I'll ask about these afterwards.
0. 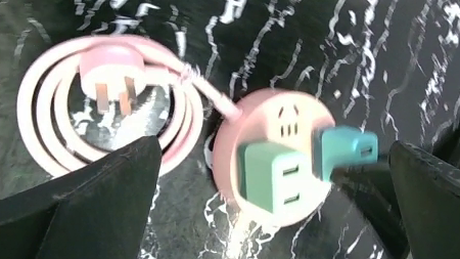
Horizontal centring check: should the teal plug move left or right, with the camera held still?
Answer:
left
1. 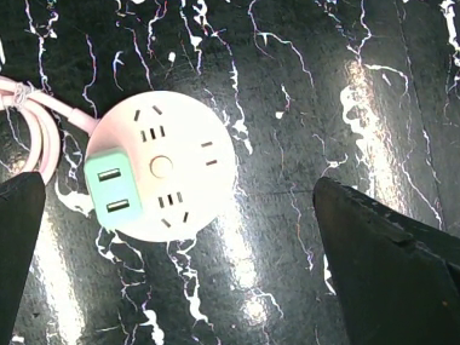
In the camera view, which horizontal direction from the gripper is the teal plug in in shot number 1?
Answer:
left
